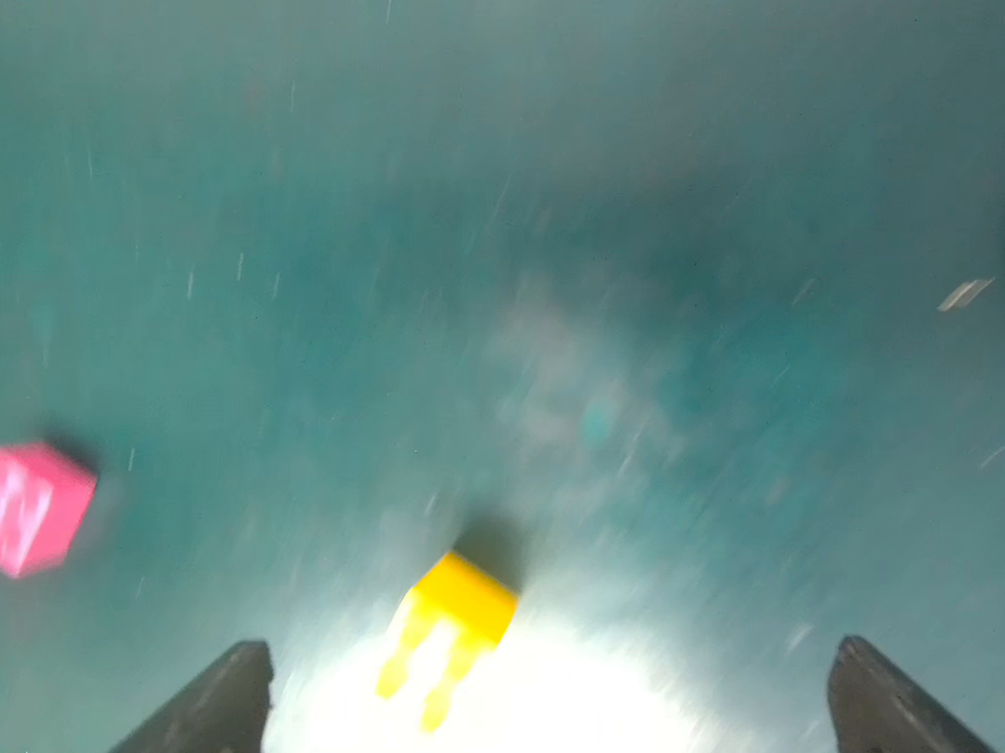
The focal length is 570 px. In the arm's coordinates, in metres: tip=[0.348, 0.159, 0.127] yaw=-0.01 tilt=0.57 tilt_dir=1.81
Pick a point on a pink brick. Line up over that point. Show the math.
Pink brick: at (22, 515)
Going straight down, the gripper lands at: (586, 531)
Gap right in the picture ~ -0.217 m
Gap up in the picture ~ 0.002 m
Picture right, in the arm's axes = (cos(yaw), sin(yaw)) = (cos(-0.01), sin(-0.01)) = (1.000, -0.010)
Picture up, in the arm's axes = (-sin(yaw), cos(yaw)) = (0.010, 1.000)
Move = gap right * picture right + gap up * picture up = -0.217 * (1.000, -0.010) + 0.002 * (0.010, 1.000) = (-0.217, 0.004) m
Goal = tip + move = (0.348, 0.159) + (-0.217, 0.004) = (0.131, 0.163) m
Distance to move = sqrt((-0.217)**2 + 0.004**2) = 0.217 m
Lined up already (within 0.02 m)? 0.217 >= 0.02, so no
